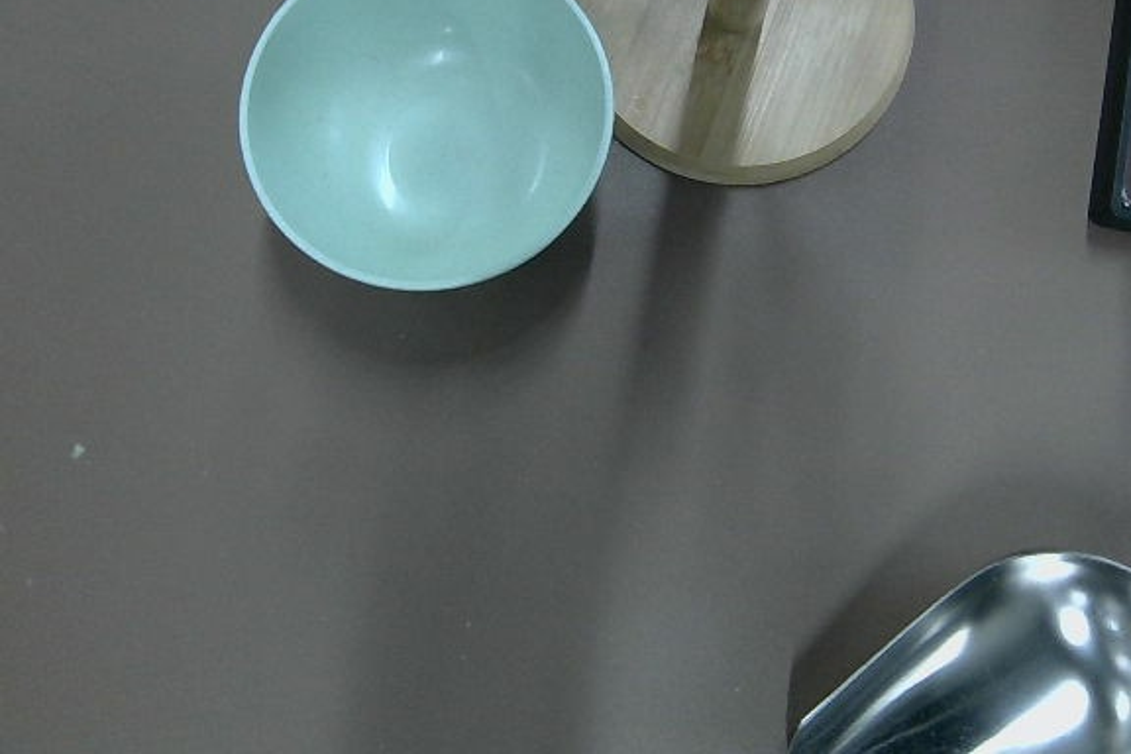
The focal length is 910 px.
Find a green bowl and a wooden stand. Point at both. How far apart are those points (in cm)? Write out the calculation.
Green bowl: at (423, 107), depth ≈ 37.7 cm
Wooden stand: at (766, 26), depth ≈ 38.4 cm
Offset across the image ≈ 14.8 cm
Depth offset = 38.4 - 37.7 = 0.7 cm
Straight-line distance = √(offset across the image² + depth offset²) = √(14.8² + 0.7²) = 14.8 cm
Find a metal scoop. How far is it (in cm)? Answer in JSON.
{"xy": [1020, 654], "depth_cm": 32.3}
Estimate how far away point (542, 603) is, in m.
0.352
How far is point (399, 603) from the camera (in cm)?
35.2
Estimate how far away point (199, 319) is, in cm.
37.2
